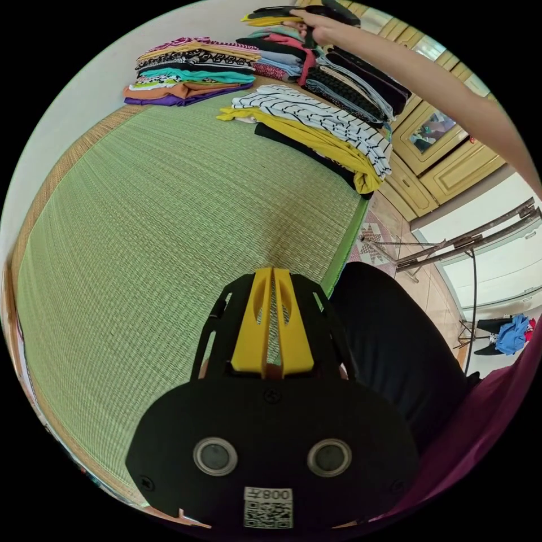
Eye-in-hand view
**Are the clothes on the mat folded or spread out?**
Folded and stacked

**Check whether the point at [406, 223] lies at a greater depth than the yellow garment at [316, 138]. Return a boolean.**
true

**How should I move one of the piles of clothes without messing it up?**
Support the pile from underneath and keep it level so the layers don't slide or unfold.

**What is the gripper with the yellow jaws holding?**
Nothing

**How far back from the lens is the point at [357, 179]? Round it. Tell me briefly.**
Somewhere near 0.35 metres.

